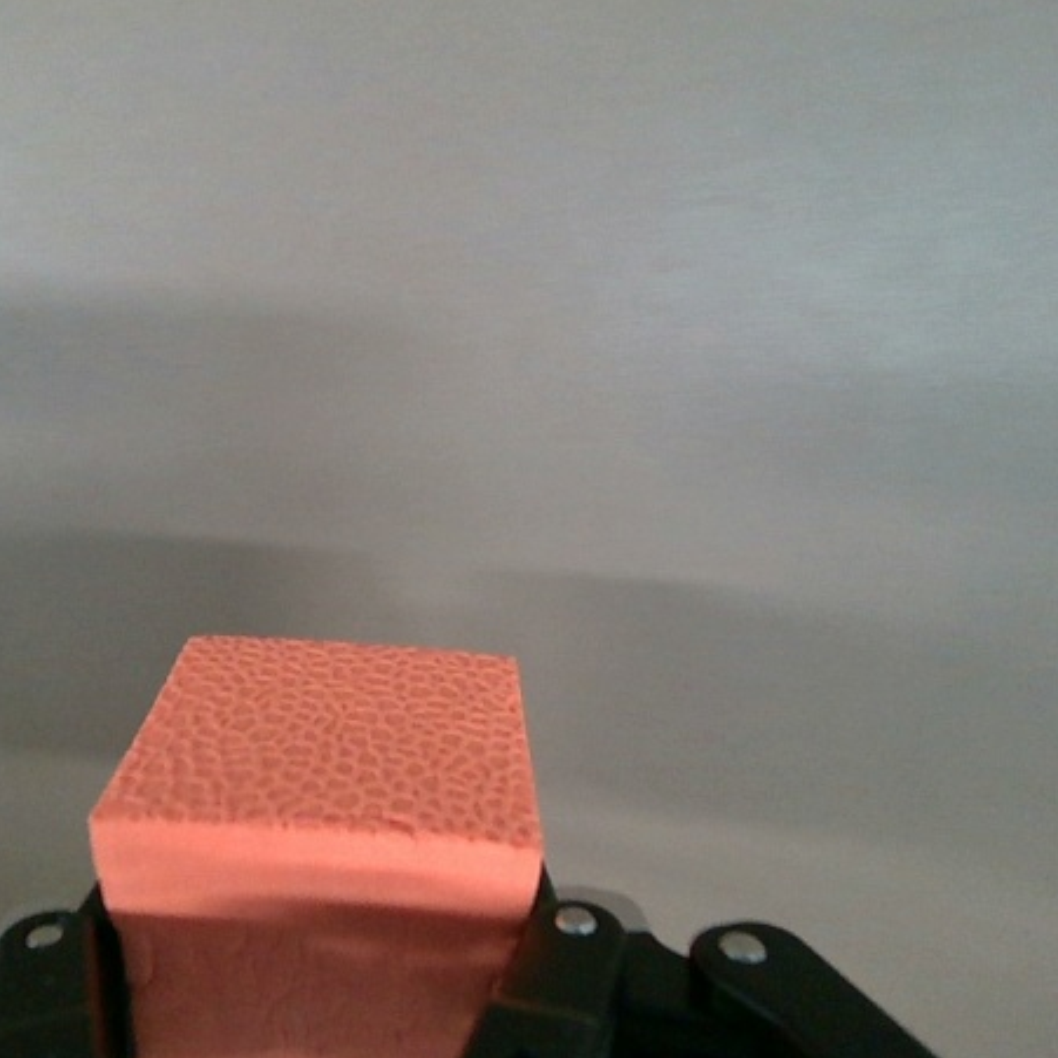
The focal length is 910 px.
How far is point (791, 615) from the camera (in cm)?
26.9
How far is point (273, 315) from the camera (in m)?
0.261
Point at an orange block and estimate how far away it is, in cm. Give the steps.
Position in the image: (320, 826)
Endpoints: (95, 852), (540, 852)
Apparent size = 540 − 95 = 445 px
True size ≈ 5.6 cm
Distance from the camera = focal length × true size ÷ apparent size = 910 × 5.6 ÷ 445 = 11.5 cm
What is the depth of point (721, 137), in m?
0.243
